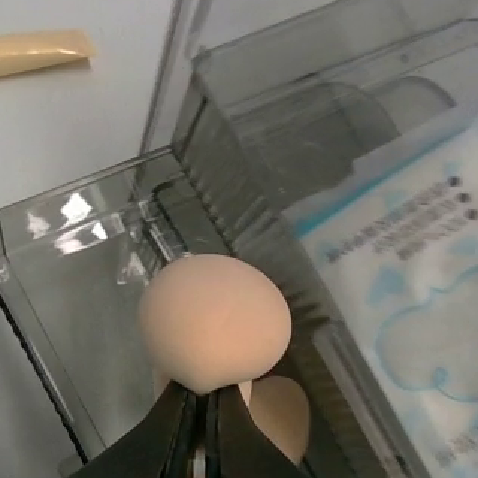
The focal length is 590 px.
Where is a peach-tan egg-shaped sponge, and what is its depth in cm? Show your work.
Pixel: (215, 318)
Endpoints: (145, 339), (285, 299)
Span in pixels = √((285 - 145)² + (339 - 299)²) = 146 px
Physical span ≈ 3.5 cm
Distance from the camera = focal length · physical span / span in pixels = 590 · 3.5 / 146 = 14.1 cm
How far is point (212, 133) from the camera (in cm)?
17.9
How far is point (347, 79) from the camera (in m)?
0.19
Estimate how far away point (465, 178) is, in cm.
16.1
